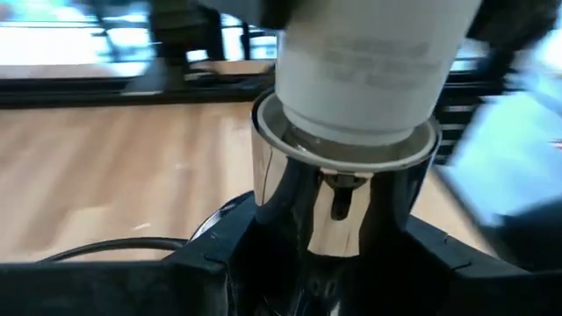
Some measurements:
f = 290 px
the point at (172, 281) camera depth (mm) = 40
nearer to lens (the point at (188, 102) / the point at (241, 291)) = point at (241, 291)
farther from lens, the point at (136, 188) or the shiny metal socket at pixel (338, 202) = point at (136, 188)
